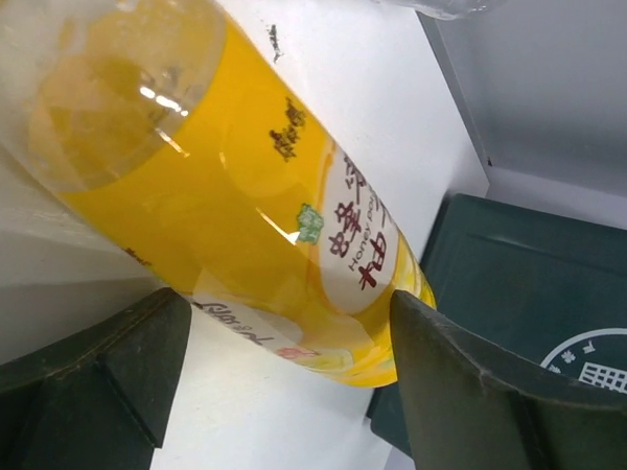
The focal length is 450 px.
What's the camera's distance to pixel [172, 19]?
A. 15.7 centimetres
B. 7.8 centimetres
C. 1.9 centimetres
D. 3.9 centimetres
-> B
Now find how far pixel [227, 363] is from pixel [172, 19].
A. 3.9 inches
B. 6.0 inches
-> B
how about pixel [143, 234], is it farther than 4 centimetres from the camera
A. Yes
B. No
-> A
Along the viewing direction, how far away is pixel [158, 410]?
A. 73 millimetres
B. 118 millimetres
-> B
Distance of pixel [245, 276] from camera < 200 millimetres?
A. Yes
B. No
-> A
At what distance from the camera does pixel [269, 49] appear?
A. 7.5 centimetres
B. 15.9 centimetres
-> B
